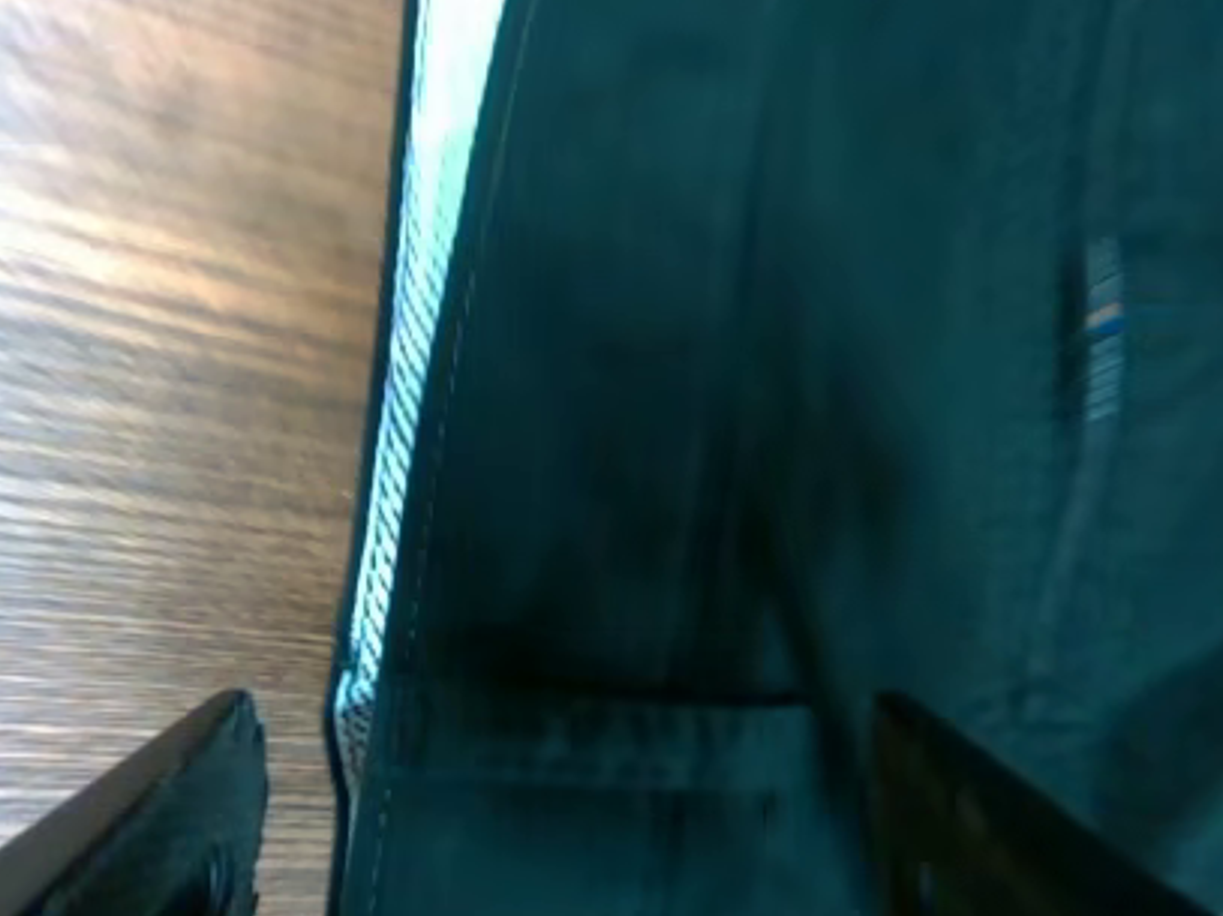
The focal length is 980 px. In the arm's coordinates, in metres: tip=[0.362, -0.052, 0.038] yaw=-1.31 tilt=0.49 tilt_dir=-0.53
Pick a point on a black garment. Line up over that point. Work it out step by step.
Black garment: at (981, 352)
Where the gripper would land: (445, 591)
Offset right in the image ≈ 0.095 m
Offset up in the image ≈ 0.033 m
Image right, in the arm's axes = (cos(yaw), sin(yaw)) = (cos(-1.31), sin(-1.31)) = (0.258, -0.966)
Image up, in the arm's axes = (-sin(yaw), cos(yaw)) = (0.966, 0.258)
Move = offset right * image right + offset up * image up = 0.095 * (0.258, -0.966) + 0.033 * (0.966, 0.258) = (0.056, -0.083) m
Goal = tip + move = (0.362, -0.052) + (0.056, -0.083) = (0.418, -0.135) m
Length of the move = sqrt(0.056^2 + (-0.083)^2) = 0.100 m
Lined up to begin with (within 0.02 m)? 0.100 >= 0.02, so no
